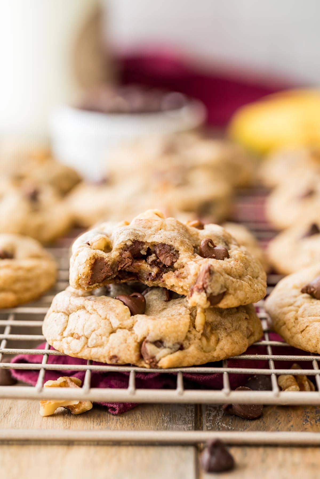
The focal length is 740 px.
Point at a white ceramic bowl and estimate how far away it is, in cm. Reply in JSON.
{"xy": [110, 133], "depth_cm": 43.6}
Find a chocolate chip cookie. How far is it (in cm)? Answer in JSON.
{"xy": [146, 327], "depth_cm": 23.8}
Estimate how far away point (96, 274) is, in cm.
24.4
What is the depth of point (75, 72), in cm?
50.5
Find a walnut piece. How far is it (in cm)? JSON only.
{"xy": [66, 404], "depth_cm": 24.5}
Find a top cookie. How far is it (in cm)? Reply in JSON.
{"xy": [169, 260], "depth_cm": 24.6}
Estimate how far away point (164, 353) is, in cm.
23.5
